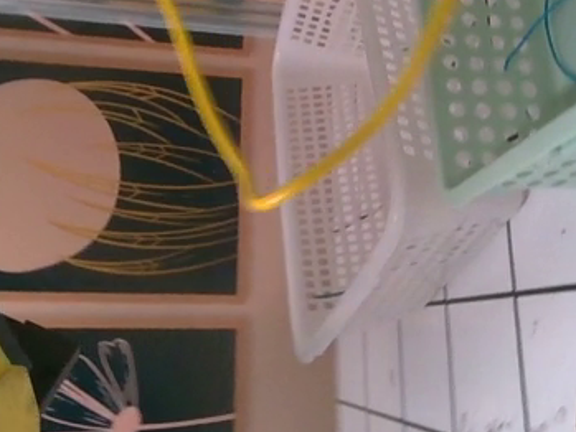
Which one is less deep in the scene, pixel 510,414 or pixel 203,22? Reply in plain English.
In the depth comparison of pixel 510,414 and pixel 203,22, the closer one is pixel 510,414.

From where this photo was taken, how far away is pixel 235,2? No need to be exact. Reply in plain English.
The distance between the lens and pixel 235,2 is 0.91 m.

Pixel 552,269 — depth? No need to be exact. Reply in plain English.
Seen from the camera, pixel 552,269 lies at a depth of 0.38 m.

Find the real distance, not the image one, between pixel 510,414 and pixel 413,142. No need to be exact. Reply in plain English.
Pixel 510,414 and pixel 413,142 sit about 0.19 m from each other.

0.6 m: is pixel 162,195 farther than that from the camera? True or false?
True.

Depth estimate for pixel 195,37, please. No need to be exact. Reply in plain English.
The range from the camera to pixel 195,37 is 0.93 m.

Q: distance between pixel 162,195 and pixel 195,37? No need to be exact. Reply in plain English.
As the crow flies, pixel 162,195 to pixel 195,37 is 0.24 m.

